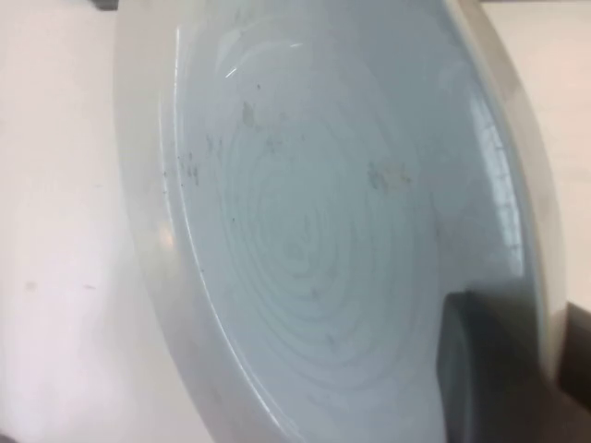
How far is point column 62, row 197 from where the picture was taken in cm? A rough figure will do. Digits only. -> 45
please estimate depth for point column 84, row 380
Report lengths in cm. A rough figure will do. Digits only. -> 42
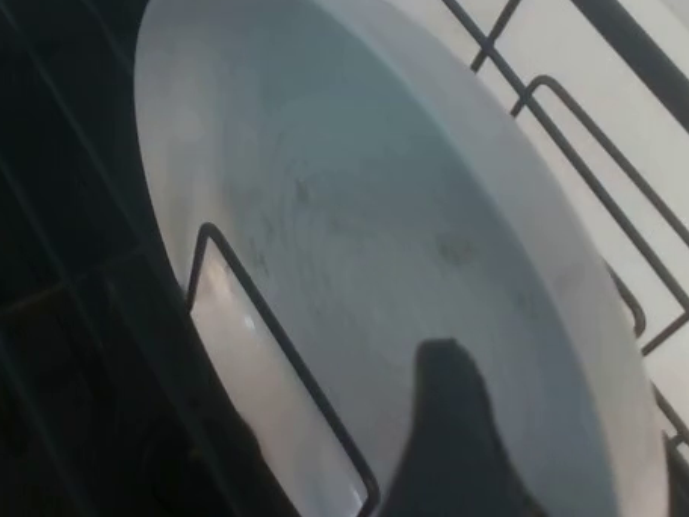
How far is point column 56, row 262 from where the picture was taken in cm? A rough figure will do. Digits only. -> 33
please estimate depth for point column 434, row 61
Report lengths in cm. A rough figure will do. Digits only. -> 17
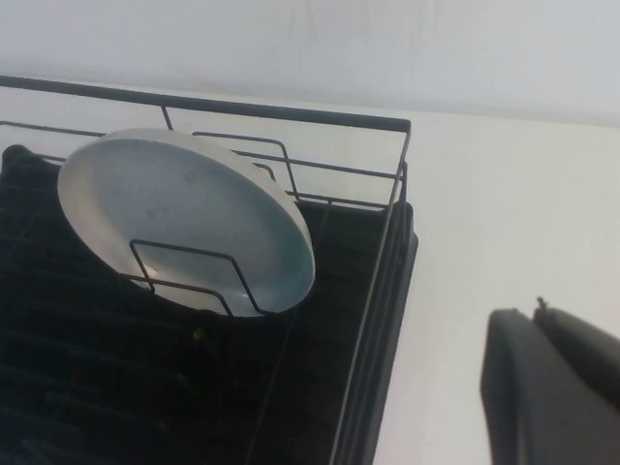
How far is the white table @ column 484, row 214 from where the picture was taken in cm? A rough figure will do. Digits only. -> 54
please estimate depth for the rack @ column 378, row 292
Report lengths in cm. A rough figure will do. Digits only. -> 44
